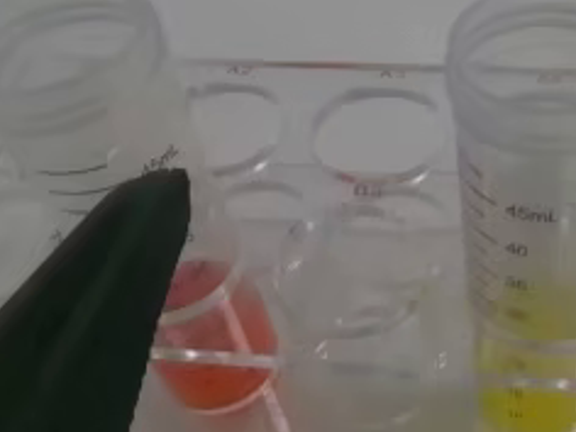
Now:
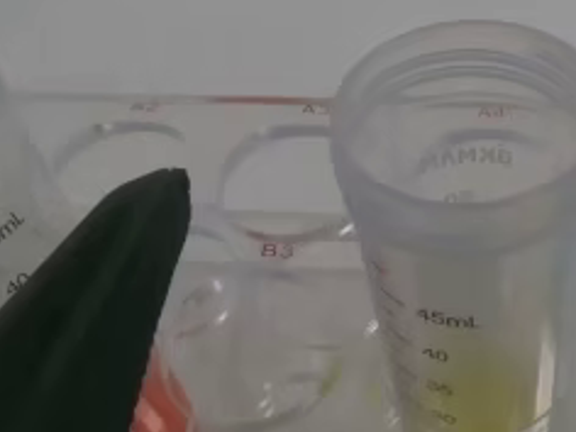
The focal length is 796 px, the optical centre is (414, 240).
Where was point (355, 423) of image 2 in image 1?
[419, 350]
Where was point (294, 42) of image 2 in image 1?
[341, 16]
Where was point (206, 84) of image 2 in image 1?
[261, 54]
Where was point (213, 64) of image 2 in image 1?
[267, 36]
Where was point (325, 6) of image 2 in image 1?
out of view
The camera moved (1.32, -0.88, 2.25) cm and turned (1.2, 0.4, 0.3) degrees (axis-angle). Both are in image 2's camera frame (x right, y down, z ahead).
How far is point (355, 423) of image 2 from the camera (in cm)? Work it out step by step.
Same point in image 1: (419, 350)
Lens distortion: small
Corrected for the turn = (419, 350) rotated by (-1.2, -0.4, -0.3) degrees = (414, 367)
Parallax in x = 414 - 355 = 59 px
Pixels from centre = 414 - 414 = 0 px
Depth = (focal length * move right - pixels from centre * move ahead) / parallax = (796 * 1.32 - 0 * 2.25) / 59 = (1050.72 - 0) / 59 = 1050.72 / 59 = 17.8 cm
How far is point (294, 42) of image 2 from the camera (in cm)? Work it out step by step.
Same point in image 1: (341, 16)
Lens distortion: small
Corrected for the turn = (341, 16) rotated by (-1.2, -0.4, -0.3) degrees = (335, 34)
Parallax in x = 335 - 294 = 41 px
Pixels from centre = 335 - 414 = -79 px
Depth = (focal length * move right - pixels from centre * move ahead) / parallax = (796 * 1.32 - (-79) * 2.25) / 41 = (1050.72 - (-177.75)) / 41 = 1228.47 / 41 = 30.0 cm
